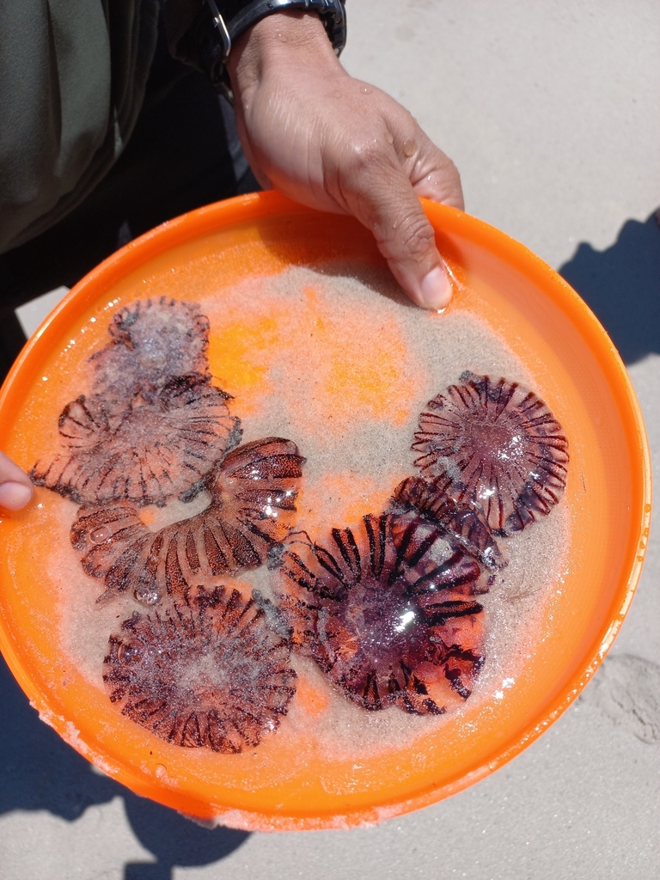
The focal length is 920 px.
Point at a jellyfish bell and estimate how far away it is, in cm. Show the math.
Location: (198, 536)
Edge pixels: (94, 577), (301, 478)
Size in pixels = √((301 - 94)² + (577 - 478)²) = 229 px
Physical size ≈ 9.5 cm
Depth = focal length · physical size / size in pixels = 920 · 9.5 / 229 = 38.2 cm
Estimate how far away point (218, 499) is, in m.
0.39
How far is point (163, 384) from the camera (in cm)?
41.4
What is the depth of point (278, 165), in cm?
43.7
